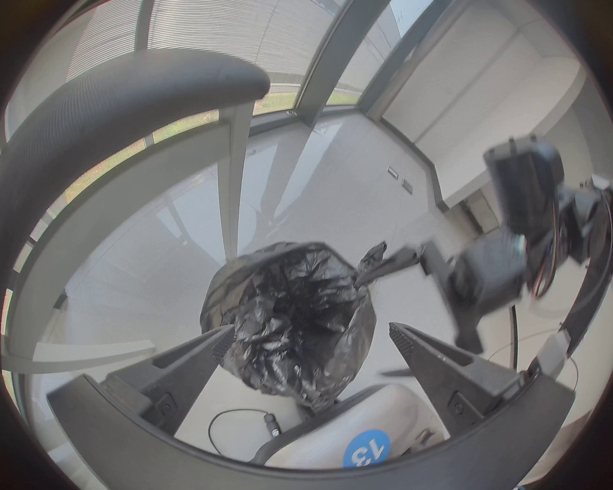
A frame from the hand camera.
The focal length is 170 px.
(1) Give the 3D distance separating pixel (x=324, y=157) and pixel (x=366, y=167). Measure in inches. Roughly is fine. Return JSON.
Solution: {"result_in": 14}
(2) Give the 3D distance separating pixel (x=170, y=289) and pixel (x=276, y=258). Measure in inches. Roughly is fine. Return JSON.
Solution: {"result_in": 14}
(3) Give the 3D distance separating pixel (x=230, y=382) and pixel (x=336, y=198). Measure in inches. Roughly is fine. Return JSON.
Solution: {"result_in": 31}
